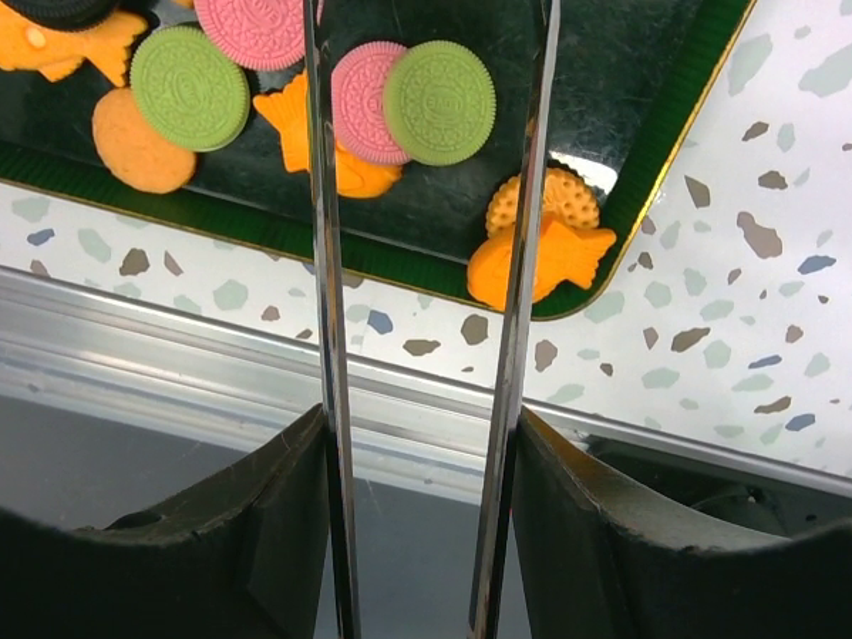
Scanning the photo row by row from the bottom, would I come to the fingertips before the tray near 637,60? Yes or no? yes
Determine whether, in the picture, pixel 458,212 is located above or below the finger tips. above
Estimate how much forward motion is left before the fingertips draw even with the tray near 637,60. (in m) 0.142
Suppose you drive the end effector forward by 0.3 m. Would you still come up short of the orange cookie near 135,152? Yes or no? no
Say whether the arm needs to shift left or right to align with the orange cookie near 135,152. left
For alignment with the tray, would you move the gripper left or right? right
